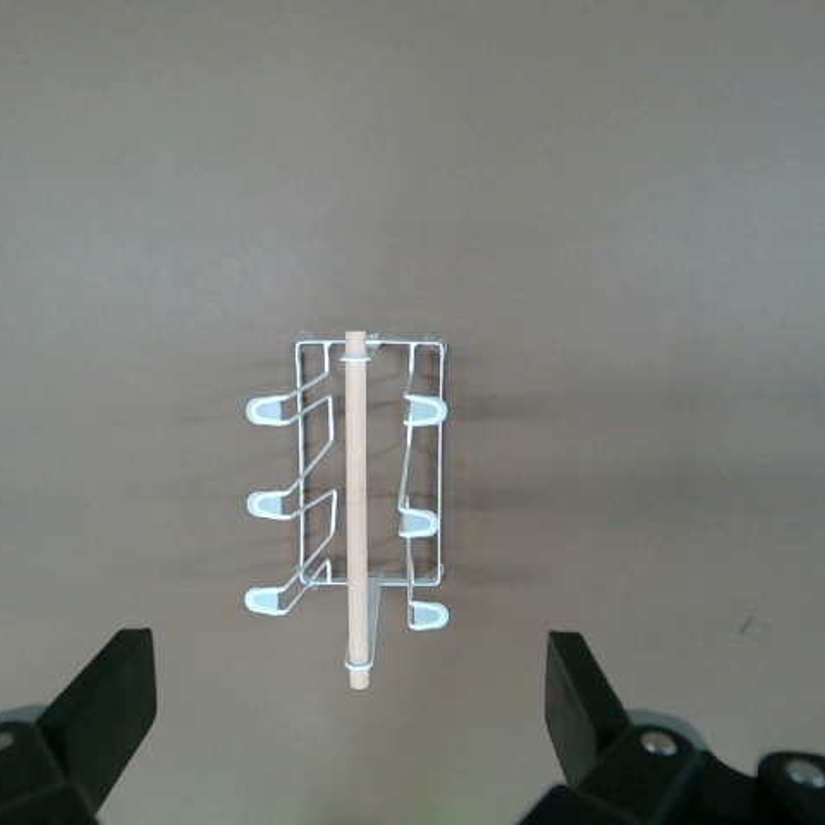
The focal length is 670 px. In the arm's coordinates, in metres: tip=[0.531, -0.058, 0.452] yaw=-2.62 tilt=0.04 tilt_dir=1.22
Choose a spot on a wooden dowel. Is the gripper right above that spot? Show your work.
Wooden dowel: at (354, 339)
Where the gripper would land: (398, 430)
Error right in the picture: about -0.022 m
Error up in the picture: about 0.083 m
Picture right, in the arm's axes = (cos(yaw), sin(yaw)) = (cos(-2.62), sin(-2.62)) = (-0.867, -0.498)
Picture up, in the arm's axes = (-sin(yaw), cos(yaw)) = (0.498, -0.867)
Move = error right * picture right + error up * picture up = -0.022 * (-0.867, -0.498) + 0.083 * (0.498, -0.867) = (0.060, -0.061) m
Goal = tip + move = (0.531, -0.058) + (0.060, -0.061) = (0.591, -0.119) m
Distance to move = sqrt(0.060^2 + (-0.061)^2) = 0.086 m
Lined up (within 0.02 m)? 0.086 >= 0.02, so no
